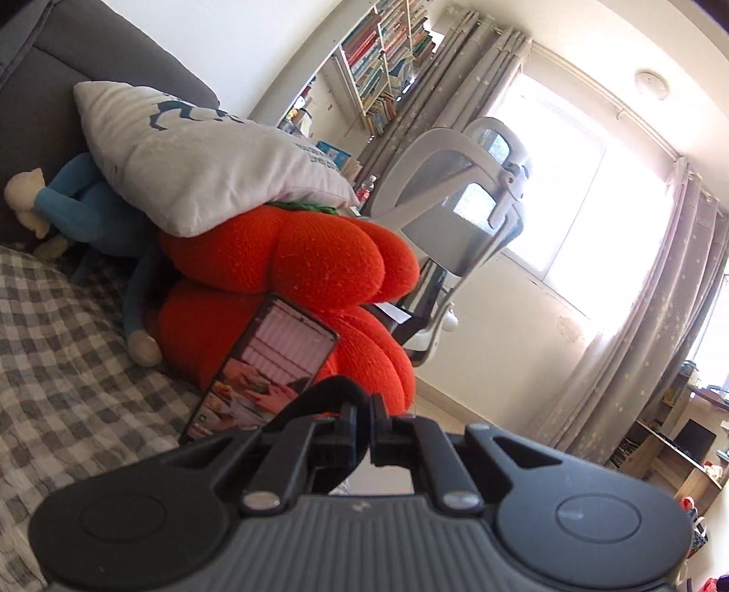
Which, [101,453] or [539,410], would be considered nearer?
[101,453]

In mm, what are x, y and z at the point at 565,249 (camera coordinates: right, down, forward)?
(1371, -480, 1946)

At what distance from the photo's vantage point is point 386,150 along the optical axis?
73.74 inches

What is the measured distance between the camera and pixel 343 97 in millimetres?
1500

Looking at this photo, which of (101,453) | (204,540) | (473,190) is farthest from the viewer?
(473,190)

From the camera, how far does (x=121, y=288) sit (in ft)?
1.331

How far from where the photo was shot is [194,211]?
0.873 ft

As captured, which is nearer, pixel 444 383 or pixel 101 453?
pixel 101 453

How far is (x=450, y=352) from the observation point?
7.045ft

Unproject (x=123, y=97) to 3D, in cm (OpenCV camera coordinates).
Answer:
(-32.4, -30.7, 30.2)

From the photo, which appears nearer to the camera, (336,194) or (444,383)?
(336,194)

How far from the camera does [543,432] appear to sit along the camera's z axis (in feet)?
6.069

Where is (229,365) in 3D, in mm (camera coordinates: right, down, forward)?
(-112, 38, 278)

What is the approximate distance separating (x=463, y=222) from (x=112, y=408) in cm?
91.4

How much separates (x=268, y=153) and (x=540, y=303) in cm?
211.5

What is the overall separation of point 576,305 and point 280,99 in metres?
2.115

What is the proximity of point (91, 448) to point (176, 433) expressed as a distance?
0.085m

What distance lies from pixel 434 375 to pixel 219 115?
6.650 ft

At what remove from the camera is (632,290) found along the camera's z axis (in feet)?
5.513

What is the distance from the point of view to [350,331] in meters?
0.411

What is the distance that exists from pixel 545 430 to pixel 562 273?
1.030 m

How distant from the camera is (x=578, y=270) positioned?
194.2 cm

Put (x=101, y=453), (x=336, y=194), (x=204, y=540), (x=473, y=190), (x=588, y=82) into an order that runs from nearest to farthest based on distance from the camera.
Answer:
(x=204, y=540)
(x=101, y=453)
(x=336, y=194)
(x=473, y=190)
(x=588, y=82)
